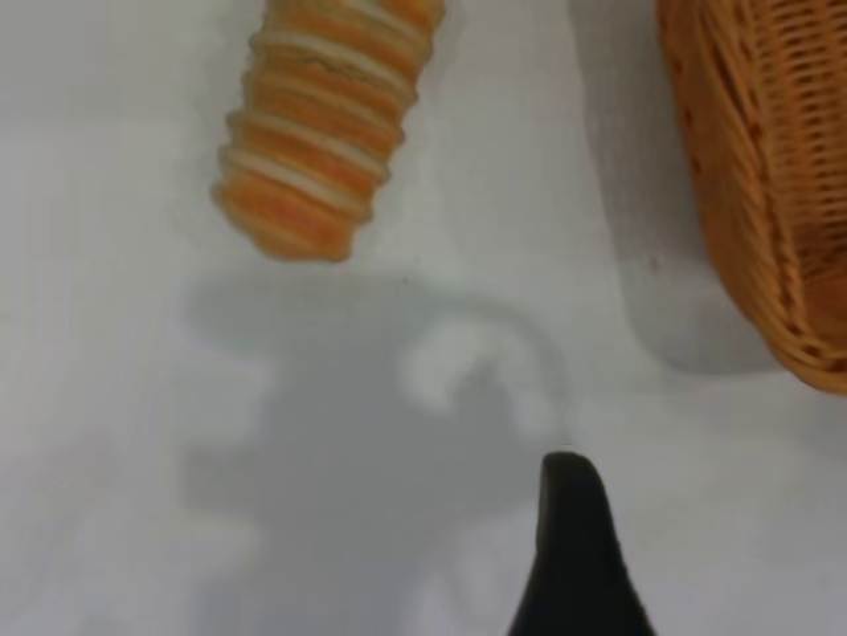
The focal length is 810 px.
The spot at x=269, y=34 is 3.3 cm above the tabletop.
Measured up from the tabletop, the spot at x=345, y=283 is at 0.0 cm.
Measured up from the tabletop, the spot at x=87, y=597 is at 0.0 cm.
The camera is 33.1 cm above the tabletop.
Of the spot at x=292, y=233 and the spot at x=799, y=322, the spot at x=799, y=322 is higher.
